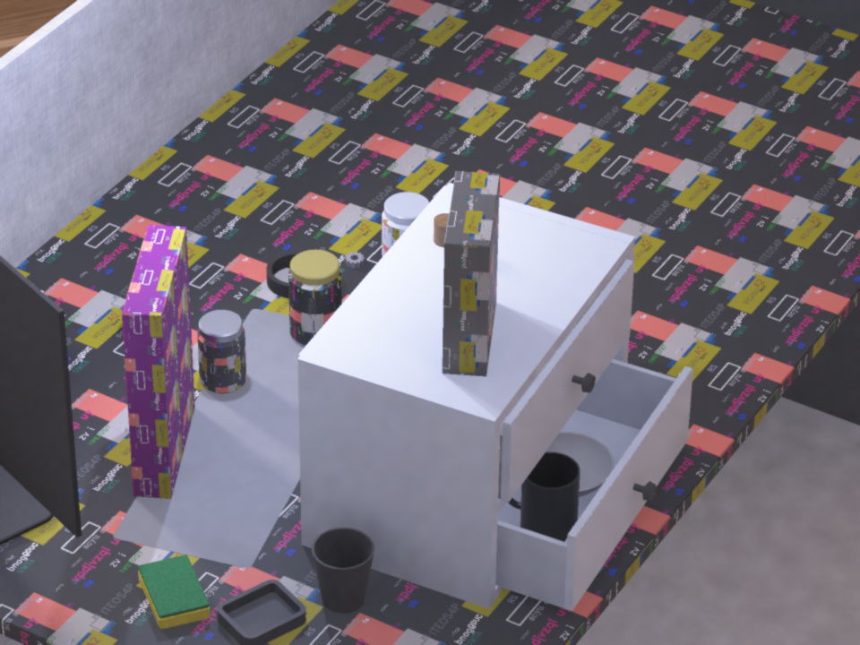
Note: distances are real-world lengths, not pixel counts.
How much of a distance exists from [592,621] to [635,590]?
4.141 ft

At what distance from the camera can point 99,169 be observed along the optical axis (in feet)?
16.567

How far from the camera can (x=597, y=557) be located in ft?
13.635

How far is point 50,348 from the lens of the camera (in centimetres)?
387.5

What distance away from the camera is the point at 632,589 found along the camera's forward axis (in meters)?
5.416

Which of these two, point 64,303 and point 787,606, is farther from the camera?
point 787,606

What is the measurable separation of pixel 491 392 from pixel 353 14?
4.945 feet

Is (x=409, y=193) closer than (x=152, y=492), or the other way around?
(x=152, y=492)

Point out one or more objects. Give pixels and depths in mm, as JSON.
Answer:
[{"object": "tray", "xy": [262, 614], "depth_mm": 4130}, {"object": "jar", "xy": [221, 351], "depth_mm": 4455}]

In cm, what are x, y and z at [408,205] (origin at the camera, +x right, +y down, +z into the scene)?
(-3.4, -18.0, 472.0)

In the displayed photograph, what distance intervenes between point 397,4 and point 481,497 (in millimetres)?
1559

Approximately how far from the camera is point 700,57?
17.225ft

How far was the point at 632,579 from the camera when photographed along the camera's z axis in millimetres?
5437

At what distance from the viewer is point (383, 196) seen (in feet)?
16.120

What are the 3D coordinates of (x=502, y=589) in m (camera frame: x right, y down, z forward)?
(0.098, 0.362, 4.175)

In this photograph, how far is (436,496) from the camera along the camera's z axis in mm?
4073

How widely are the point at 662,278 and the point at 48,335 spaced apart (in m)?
1.220

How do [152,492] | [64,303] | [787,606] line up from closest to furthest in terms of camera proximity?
[152,492] < [64,303] < [787,606]
